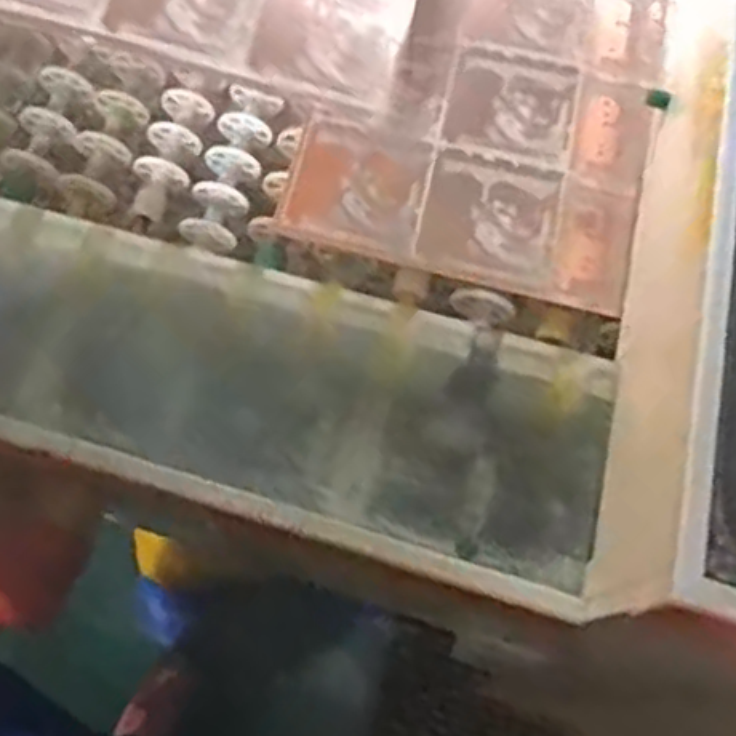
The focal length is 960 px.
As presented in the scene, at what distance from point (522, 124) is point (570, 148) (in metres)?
0.034

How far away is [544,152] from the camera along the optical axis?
628mm

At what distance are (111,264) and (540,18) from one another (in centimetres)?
34.8

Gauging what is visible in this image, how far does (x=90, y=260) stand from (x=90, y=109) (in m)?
0.156

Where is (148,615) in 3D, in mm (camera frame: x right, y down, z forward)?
(-271, 289, 1210)

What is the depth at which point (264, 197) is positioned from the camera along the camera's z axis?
627 mm

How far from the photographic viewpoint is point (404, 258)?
0.597 m

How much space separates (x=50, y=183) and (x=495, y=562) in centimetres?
36.1

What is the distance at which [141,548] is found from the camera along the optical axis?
991 millimetres

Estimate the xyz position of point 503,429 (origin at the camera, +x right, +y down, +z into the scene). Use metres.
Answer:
(0.072, 0.030, 0.566)

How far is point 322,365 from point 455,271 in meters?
0.113

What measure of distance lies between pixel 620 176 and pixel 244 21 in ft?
0.858

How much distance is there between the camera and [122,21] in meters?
0.494

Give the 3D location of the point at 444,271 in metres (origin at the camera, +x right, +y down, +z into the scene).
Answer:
(0.045, -0.062, 0.601)

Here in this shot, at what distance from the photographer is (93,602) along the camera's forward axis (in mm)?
1146

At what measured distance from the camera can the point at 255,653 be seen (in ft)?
4.372

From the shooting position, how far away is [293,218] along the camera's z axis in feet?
1.984

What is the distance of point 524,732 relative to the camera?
130.3 centimetres
